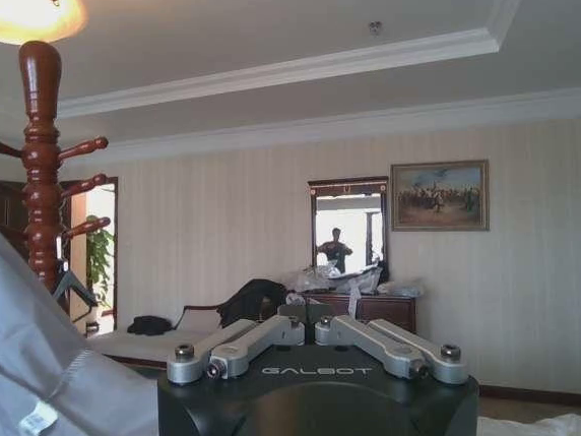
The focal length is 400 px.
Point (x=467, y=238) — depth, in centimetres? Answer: 345.7cm
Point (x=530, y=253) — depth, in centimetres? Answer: 329.8cm
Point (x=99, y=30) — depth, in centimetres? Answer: 236.7cm
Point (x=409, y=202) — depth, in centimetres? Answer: 360.8cm
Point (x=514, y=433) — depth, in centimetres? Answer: 149.5cm
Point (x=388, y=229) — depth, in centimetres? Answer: 365.2cm
